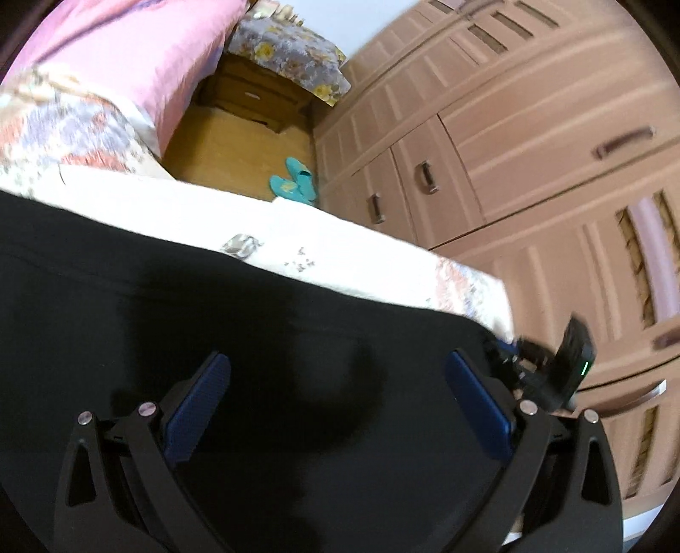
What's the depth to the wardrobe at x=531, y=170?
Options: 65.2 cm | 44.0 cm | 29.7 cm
44.0 cm
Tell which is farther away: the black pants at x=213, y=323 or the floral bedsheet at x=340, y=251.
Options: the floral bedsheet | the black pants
the floral bedsheet
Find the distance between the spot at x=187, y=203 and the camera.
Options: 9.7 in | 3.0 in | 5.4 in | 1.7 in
5.4 in
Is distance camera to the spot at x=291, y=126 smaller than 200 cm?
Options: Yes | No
Yes
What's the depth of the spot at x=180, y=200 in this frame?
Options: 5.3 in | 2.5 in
5.3 in
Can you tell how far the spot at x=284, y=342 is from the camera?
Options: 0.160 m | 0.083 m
0.160 m
